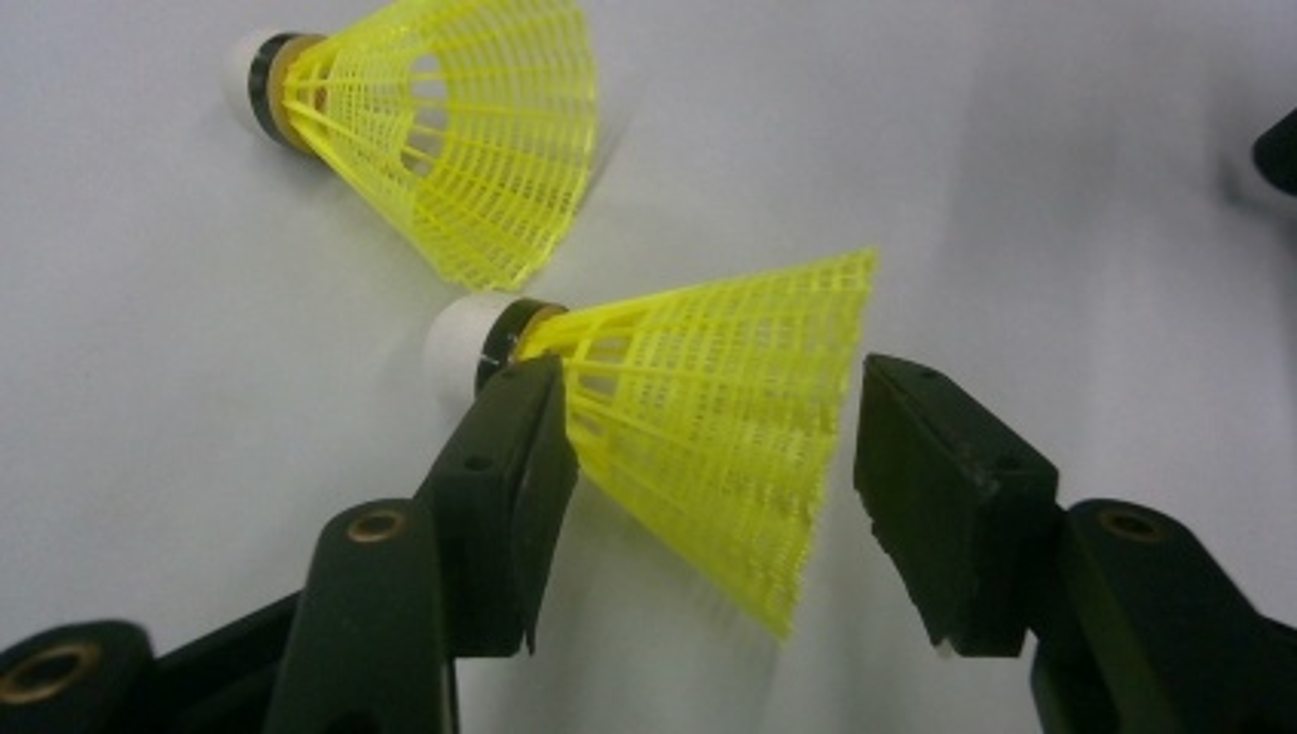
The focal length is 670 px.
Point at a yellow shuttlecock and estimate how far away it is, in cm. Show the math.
Pixel: (466, 166)
Opposite edges: (289, 145), (591, 145)
Apparent size = 591 - 289 = 302 px
Real size ≈ 6.9 cm
Distance = focal length * real size / apparent size = 670 * 6.9 / 302 = 15.3 cm
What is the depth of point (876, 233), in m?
0.180
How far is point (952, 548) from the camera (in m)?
0.074
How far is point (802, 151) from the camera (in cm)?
19.1
